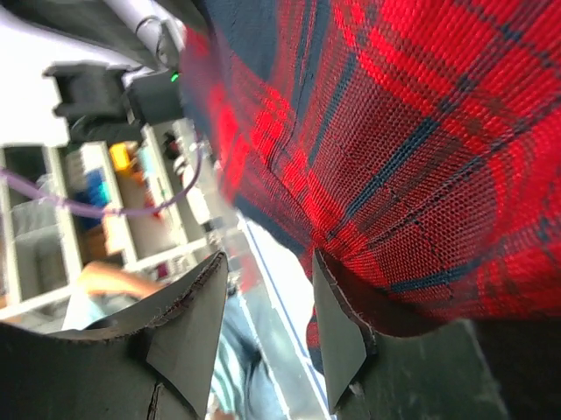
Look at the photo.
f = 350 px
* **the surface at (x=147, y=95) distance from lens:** 41 centimetres.
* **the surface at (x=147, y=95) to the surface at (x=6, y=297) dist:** 258 centimetres.
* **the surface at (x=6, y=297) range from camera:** 226 centimetres.
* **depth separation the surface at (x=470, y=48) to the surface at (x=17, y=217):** 245 centimetres.
